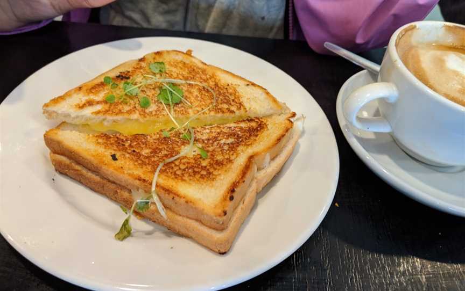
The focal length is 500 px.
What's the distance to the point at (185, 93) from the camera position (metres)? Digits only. 0.384
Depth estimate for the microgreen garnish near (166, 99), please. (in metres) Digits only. 0.372
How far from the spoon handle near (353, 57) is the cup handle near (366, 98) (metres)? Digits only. 0.113
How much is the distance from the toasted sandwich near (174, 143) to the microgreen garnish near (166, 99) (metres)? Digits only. 0.043
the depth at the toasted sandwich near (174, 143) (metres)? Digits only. 0.347
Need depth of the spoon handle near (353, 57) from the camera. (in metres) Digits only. 0.432
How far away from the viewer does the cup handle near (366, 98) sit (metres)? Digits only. 0.330
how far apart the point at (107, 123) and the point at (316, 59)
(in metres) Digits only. 0.215
